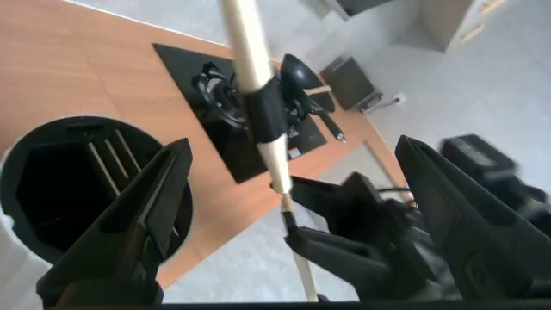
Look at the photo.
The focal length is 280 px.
The holder near (x=60, y=185) — depth? [meters] 0.20
what depth is the spot at pixel (x=327, y=26) at
[meters] 1.18
What's the distance from my viewpoint to the spot at pixel (x=261, y=198)? [meters] 0.73
